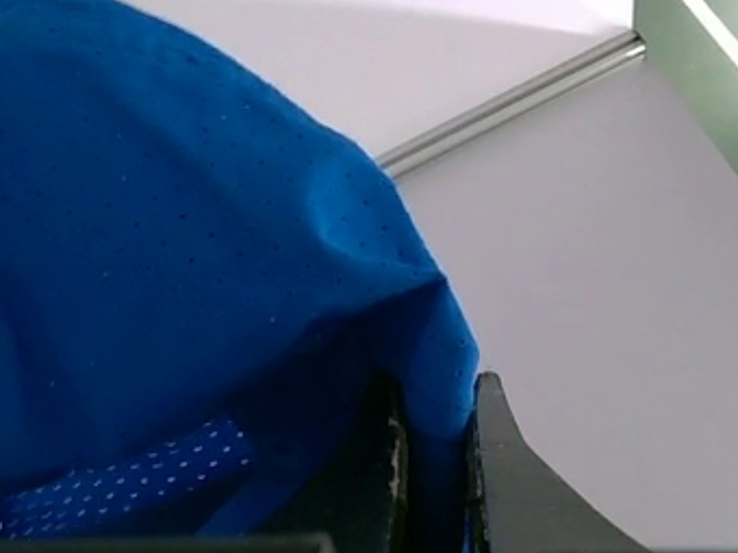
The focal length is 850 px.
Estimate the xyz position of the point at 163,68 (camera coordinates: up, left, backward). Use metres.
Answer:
(0.032, 0.031, -0.134)

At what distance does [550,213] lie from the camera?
1.035 meters

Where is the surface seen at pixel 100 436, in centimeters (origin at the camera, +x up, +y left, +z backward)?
(-2.4, 4.0, -13.0)

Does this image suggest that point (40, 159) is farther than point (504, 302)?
No

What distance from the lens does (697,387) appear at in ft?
3.003

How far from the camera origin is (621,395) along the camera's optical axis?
0.930m

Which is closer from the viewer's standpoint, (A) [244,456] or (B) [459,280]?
(A) [244,456]

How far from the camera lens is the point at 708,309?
948 millimetres

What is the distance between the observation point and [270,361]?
0.410ft

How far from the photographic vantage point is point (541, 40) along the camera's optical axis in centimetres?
102.4

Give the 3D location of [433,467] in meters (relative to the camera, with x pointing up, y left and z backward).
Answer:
(-0.023, -0.008, -0.100)

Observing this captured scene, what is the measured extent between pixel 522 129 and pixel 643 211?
0.633 feet

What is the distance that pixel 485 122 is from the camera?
1083 mm

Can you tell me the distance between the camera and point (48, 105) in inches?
5.11

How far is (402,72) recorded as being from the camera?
97.9 centimetres

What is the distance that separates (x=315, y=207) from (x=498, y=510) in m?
0.056

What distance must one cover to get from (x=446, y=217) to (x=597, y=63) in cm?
28.0

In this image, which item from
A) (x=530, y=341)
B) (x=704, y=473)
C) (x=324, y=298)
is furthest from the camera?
(x=530, y=341)

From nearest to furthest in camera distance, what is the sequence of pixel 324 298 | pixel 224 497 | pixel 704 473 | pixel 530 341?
pixel 324 298 < pixel 224 497 < pixel 704 473 < pixel 530 341

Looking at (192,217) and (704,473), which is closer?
(192,217)

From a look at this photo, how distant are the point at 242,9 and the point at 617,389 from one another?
562 mm

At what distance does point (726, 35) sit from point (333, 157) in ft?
5.256

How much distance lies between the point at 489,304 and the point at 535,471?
0.919 m
